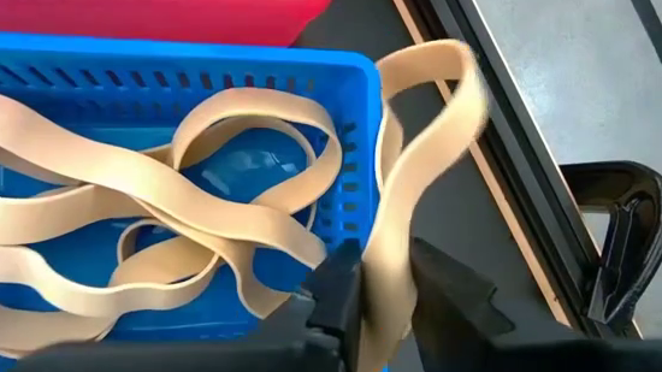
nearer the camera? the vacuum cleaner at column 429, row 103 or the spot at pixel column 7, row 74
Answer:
No vacuum cleaner in view, so I can't say.
